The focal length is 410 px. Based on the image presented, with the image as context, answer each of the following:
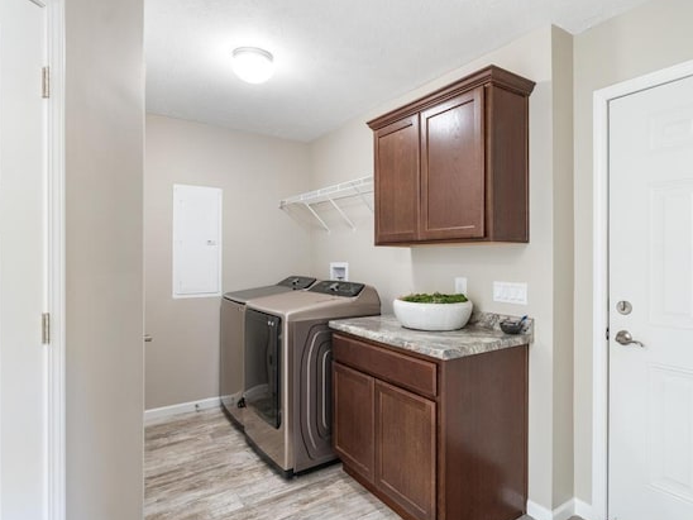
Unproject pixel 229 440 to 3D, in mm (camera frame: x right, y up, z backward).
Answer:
(-831, -1293, -2994)

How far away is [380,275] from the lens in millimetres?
3110

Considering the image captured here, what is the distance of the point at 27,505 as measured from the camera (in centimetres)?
124

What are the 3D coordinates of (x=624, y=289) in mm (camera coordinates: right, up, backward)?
(1310, -137, -1863)

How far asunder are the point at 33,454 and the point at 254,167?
9.65 feet

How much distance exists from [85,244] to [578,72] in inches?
90.4

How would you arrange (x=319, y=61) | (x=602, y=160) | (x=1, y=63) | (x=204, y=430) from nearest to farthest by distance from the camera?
(x=1, y=63) < (x=602, y=160) < (x=319, y=61) < (x=204, y=430)

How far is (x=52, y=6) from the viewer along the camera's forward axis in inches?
50.7

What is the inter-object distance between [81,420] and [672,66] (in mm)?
2630

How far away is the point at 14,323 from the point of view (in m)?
1.21

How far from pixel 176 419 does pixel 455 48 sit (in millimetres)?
3342

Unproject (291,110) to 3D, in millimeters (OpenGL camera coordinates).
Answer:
(-424, 1165, -3221)

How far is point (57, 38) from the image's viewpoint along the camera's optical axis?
4.26ft

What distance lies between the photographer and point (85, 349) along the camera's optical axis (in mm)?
1381

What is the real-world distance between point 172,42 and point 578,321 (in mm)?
2553

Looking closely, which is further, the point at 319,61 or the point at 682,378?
the point at 319,61

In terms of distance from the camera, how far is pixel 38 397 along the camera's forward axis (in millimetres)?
1264

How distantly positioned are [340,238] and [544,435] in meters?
2.20

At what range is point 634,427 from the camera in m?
1.83

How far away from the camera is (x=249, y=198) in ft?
12.5

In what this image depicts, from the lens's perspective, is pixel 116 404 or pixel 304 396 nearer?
pixel 116 404

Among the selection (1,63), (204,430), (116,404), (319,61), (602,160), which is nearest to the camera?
(1,63)

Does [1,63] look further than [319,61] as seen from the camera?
No
